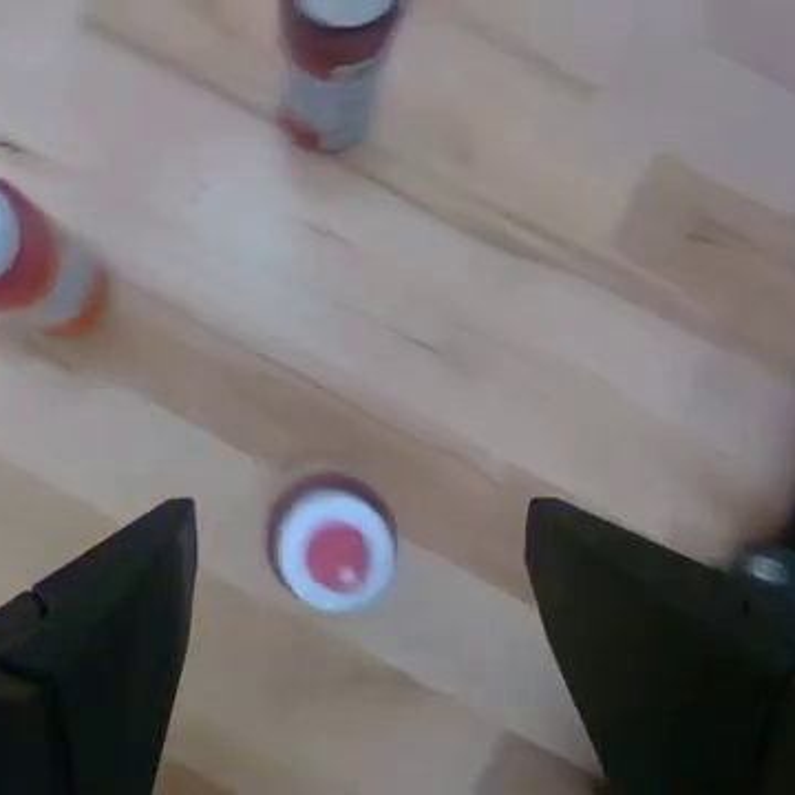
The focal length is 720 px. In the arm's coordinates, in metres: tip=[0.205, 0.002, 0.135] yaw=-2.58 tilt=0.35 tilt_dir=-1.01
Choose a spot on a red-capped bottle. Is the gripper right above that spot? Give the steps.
Red-capped bottle: at (334, 548)
Where the gripper would land: (322, 446)
Gap right in the image ≈ 0.000 m
Gap up in the image ≈ -0.019 m
Image right, in the arm's axes = (cos(yaw), sin(yaw)) = (cos(-2.58), sin(-2.58)) = (-0.846, -0.533)
Image up, in the arm's axes = (-sin(yaw), cos(yaw)) = (0.533, -0.846)
Move = gap right * image right + gap up * image up = 0.000 * (-0.846, -0.533) + (-0.019) * (0.533, -0.846) = (-0.010, 0.016) m
New position = tip + move = (0.205, 0.002) + (-0.010, 0.016) = (0.195, 0.018) m
Distance to move = sqrt((-0.010)^2 + 0.016^2) = 0.019 m
Lined up (within 0.02 m)? 0.019 < 0.02, so yes
